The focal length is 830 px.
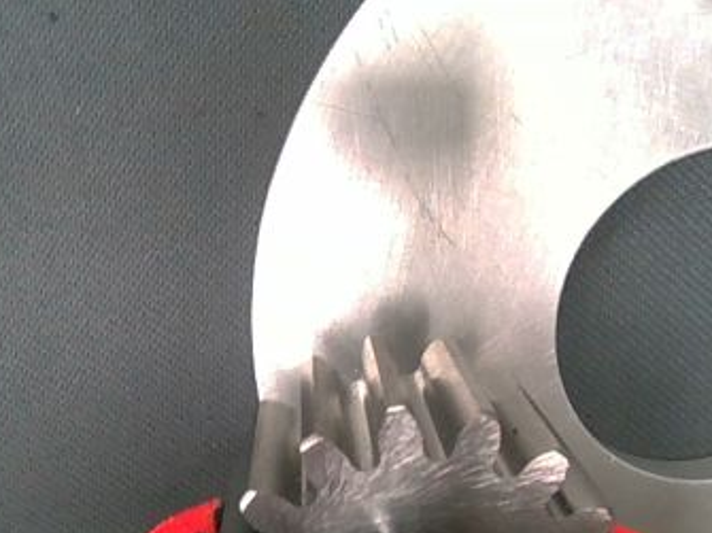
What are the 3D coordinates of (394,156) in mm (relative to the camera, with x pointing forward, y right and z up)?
(116, 5, 15)

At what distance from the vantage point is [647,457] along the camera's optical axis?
0.446 ft

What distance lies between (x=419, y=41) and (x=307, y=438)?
0.059 metres

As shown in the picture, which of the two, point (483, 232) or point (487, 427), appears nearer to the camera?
point (487, 427)

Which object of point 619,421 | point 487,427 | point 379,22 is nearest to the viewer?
point 487,427

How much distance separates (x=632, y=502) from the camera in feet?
0.434

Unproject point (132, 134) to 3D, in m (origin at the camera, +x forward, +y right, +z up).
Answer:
(0.119, -0.032, 0.018)

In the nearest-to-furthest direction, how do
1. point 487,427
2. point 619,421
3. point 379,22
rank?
point 487,427 < point 379,22 < point 619,421

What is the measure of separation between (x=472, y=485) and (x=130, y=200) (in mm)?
67

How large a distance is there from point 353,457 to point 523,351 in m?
0.052

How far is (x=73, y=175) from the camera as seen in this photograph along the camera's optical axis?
0.389 ft

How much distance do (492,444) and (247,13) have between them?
0.230 feet

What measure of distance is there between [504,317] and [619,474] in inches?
1.32

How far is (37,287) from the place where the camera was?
12.1cm

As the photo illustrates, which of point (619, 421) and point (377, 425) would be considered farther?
point (619, 421)

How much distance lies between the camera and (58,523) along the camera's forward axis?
12.8cm

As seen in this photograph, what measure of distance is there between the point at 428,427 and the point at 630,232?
59 mm

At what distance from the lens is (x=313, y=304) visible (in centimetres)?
11.9

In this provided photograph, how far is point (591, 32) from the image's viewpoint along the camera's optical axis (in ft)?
0.381

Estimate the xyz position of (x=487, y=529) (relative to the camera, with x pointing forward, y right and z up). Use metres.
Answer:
(0.080, 0.013, -0.026)

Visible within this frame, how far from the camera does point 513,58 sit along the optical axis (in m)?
0.116

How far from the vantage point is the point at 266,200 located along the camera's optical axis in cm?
12.1
